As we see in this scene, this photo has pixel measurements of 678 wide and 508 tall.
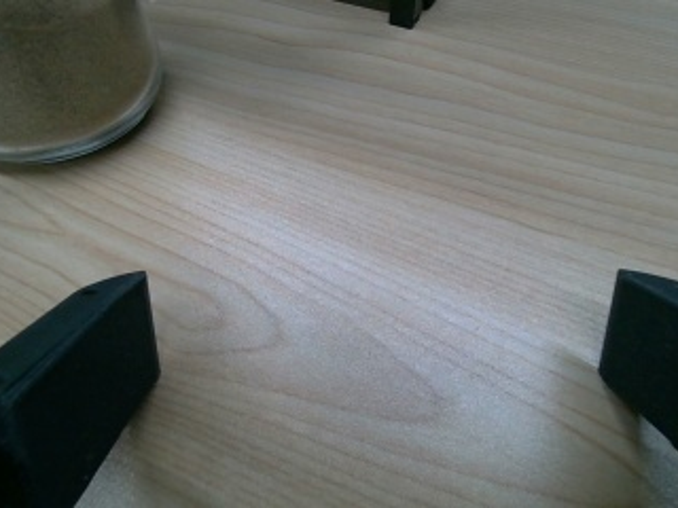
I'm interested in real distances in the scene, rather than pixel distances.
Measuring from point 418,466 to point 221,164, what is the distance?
11.5cm

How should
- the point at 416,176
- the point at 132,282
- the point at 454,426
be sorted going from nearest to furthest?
the point at 132,282
the point at 454,426
the point at 416,176

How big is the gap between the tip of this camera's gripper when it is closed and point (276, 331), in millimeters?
32

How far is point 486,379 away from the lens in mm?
119

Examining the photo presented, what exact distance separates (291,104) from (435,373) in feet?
0.385

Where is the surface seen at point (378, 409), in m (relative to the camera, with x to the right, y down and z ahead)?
(0.010, 0.038, 0.114)

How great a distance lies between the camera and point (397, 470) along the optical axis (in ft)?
0.347

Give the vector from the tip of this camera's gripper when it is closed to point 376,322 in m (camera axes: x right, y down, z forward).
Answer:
(0.003, 0.013, 0.015)

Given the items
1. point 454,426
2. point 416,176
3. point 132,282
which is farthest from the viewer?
point 416,176

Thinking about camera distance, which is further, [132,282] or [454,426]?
[454,426]

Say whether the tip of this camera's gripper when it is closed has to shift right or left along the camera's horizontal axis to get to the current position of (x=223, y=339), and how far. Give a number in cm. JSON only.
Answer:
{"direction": "left", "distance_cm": 3.9}

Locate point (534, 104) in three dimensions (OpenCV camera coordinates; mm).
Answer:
(77, -59, 182)

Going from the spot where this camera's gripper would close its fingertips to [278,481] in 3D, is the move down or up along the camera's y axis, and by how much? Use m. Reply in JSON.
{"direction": "down", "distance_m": 0.045}

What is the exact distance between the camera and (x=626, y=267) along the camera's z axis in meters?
0.139

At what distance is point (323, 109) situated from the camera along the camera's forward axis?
0.588 ft

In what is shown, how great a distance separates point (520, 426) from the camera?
11.2 cm

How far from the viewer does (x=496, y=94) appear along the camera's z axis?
0.186m

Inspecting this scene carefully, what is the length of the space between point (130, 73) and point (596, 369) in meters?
0.169

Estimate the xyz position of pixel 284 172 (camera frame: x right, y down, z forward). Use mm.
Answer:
(-19, -28, 160)

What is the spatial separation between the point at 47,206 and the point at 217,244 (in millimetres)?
61

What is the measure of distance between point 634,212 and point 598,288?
3.6 centimetres

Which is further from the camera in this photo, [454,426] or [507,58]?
[507,58]

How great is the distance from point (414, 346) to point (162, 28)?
0.618 feet

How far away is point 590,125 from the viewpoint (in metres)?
0.175

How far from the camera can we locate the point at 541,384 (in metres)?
0.118

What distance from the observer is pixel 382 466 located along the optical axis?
10.6 cm
